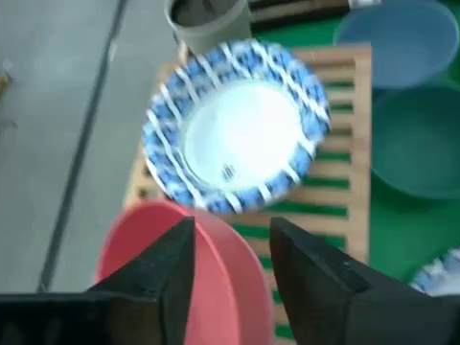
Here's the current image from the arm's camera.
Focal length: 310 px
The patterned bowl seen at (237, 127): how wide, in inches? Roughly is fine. 7 in, roughly.
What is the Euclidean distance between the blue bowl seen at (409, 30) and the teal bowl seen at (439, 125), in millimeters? About 152 mm, straight-line.
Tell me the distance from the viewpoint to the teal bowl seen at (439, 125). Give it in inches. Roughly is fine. 16 in.
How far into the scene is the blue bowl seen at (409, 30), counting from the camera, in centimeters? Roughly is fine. It's roughly 45 cm from the lens.
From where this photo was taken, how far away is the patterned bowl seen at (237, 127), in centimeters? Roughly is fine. 34 cm, roughly.
